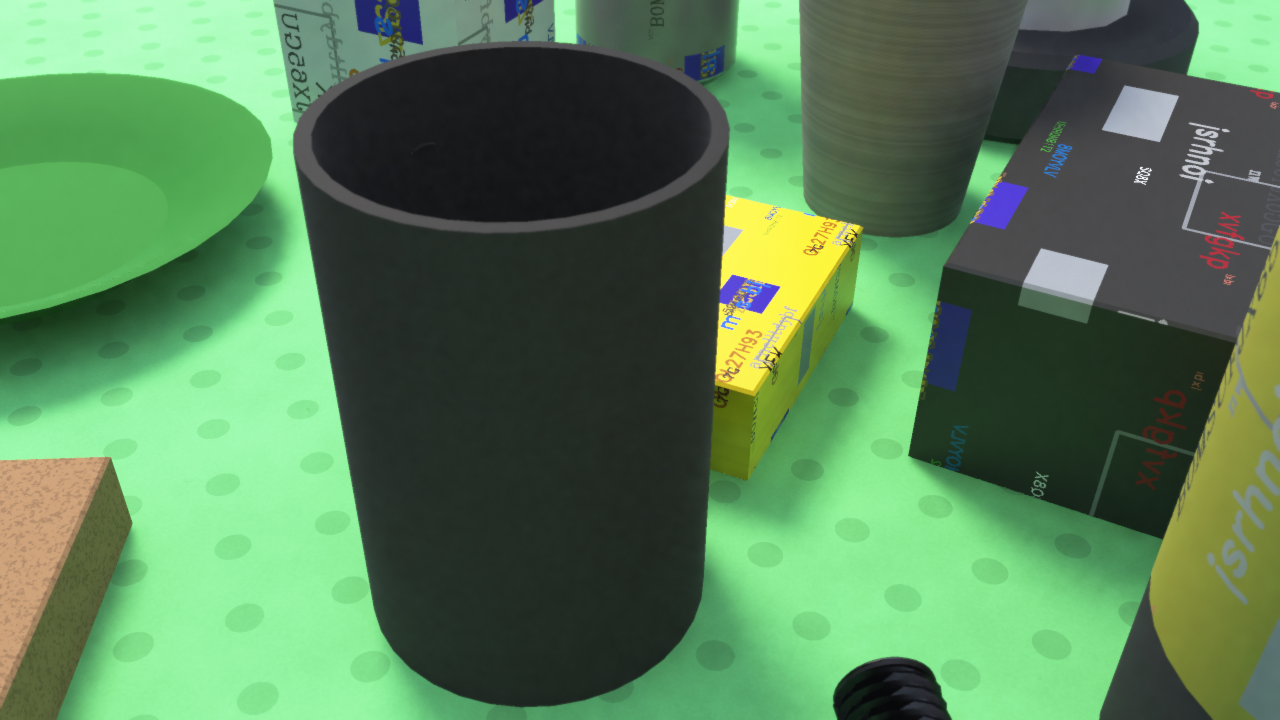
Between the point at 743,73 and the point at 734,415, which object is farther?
the point at 743,73

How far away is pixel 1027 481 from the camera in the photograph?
0.953 ft

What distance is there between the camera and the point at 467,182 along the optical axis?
0.815ft

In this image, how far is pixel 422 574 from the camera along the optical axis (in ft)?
0.744

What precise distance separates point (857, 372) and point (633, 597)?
0.409ft

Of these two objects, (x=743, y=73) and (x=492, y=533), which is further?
(x=743, y=73)

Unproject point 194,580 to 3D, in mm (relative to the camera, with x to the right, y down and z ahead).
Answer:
(-99, 49, 269)

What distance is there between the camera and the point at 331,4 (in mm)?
416

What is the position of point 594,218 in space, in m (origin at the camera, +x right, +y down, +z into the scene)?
(-0.007, -0.021, 0.181)

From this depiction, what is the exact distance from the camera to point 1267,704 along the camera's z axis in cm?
18.2

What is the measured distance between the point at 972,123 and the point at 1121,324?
0.130 meters

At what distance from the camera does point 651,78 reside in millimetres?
228

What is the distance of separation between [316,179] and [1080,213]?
0.185m

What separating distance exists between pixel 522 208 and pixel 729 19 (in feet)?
0.820

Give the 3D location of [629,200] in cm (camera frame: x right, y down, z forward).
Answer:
(-0.2, -3.2, 24.7)

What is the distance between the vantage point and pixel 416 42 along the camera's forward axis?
40.8 cm

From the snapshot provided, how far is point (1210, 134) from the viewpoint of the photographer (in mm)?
324

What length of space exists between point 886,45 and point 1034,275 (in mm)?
110

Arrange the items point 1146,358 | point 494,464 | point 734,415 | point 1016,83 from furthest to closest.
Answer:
1. point 1016,83
2. point 734,415
3. point 1146,358
4. point 494,464

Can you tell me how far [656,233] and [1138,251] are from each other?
14.1cm

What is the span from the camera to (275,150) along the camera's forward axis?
0.437 metres

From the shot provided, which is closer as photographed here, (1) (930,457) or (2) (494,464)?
(2) (494,464)

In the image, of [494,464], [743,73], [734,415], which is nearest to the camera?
[494,464]
